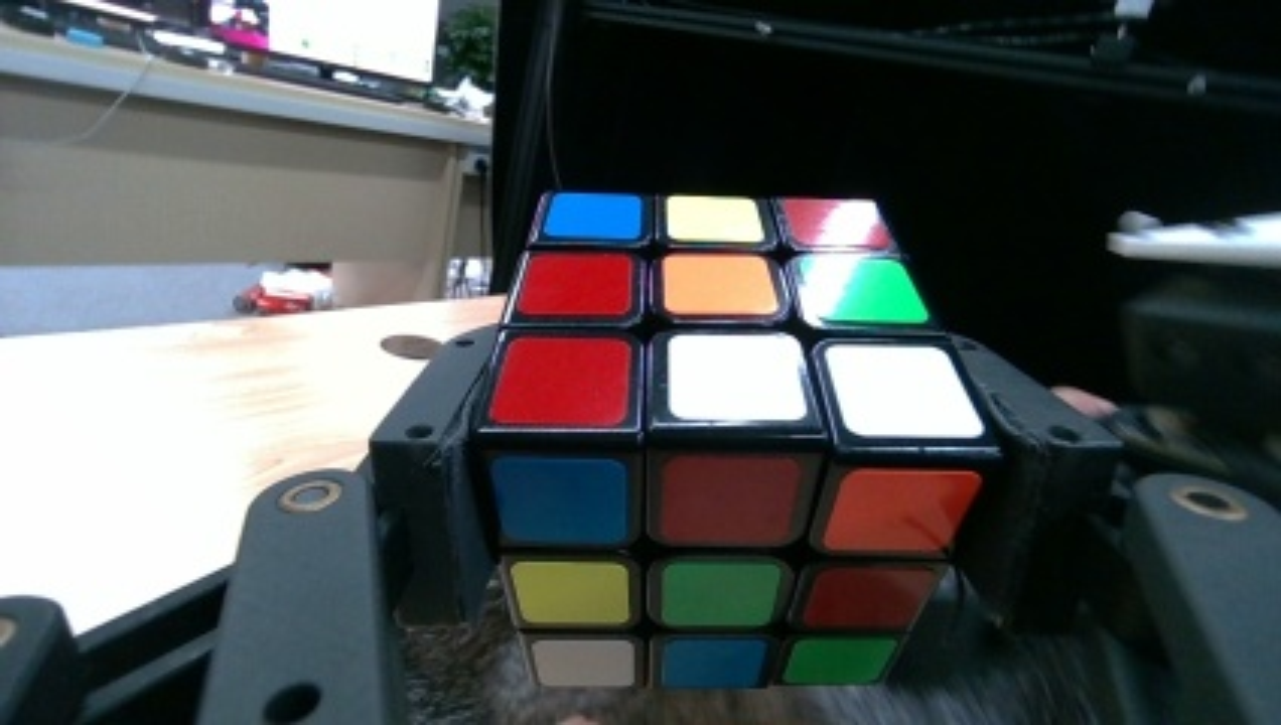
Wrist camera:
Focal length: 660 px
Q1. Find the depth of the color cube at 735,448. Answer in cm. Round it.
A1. About 8cm from the camera.

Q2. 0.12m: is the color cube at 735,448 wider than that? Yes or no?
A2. no

